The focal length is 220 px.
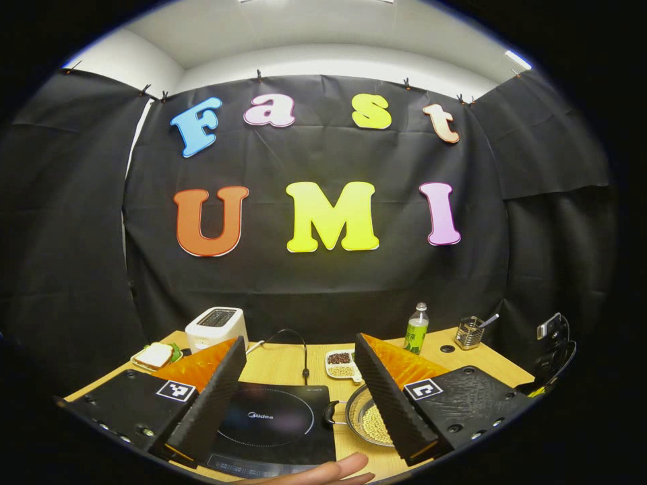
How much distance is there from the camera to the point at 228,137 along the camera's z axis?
2.375 ft

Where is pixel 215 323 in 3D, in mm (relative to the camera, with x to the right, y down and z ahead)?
(-278, 242, 474)

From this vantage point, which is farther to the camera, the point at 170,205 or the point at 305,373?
the point at 170,205

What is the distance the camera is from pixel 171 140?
68.0 cm

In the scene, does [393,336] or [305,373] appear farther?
[393,336]

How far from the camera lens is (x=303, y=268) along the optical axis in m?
0.759

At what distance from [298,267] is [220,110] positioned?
86.4 cm

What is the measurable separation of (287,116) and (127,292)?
3.521 feet

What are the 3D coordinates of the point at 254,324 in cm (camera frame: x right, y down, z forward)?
(-25.8, 35.5, 73.6)

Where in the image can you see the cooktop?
[272, 421]

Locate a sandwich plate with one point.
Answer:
[154,355]

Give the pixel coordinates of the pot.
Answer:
(367, 423)

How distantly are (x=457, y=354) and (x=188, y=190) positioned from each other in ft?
3.766

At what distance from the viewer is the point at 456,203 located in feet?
2.533

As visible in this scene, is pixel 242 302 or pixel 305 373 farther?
pixel 242 302

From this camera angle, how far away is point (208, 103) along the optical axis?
27.68 inches

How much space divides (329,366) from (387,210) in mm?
635

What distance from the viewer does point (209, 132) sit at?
0.715 m

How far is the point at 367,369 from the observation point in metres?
0.106

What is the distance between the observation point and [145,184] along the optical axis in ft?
2.148
